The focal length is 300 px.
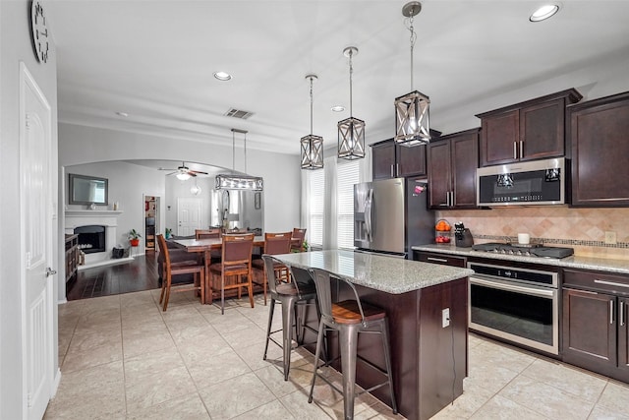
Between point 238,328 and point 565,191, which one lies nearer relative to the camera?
point 565,191

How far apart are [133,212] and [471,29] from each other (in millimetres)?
9476

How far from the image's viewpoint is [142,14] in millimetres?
2178

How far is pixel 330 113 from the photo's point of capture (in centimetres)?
438

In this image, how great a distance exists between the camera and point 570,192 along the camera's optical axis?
2.82 m

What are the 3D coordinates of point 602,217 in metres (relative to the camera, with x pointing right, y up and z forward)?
(2.76, -0.08, 2.87)

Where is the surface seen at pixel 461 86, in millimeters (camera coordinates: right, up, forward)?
(1658, 1398, 3393)

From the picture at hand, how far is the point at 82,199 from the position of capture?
7.50 metres

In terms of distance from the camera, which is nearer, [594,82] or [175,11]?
[175,11]

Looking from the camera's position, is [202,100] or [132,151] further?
[132,151]

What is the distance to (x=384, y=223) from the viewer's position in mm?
4055

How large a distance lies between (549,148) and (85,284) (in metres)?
7.39

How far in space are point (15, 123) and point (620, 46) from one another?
4339 mm

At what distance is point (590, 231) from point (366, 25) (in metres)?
2.90

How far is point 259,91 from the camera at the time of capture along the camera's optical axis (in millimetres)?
3609

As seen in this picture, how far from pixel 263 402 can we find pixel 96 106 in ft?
13.7

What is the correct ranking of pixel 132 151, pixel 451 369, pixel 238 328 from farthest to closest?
1. pixel 132 151
2. pixel 238 328
3. pixel 451 369

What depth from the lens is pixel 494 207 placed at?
3371mm

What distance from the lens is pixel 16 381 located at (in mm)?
1433

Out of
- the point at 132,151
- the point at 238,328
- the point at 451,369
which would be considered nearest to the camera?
the point at 451,369

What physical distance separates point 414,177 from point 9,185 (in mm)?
4014

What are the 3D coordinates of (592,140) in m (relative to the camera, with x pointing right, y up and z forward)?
(2.44, 0.61, 2.65)

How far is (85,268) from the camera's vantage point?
24.0 feet
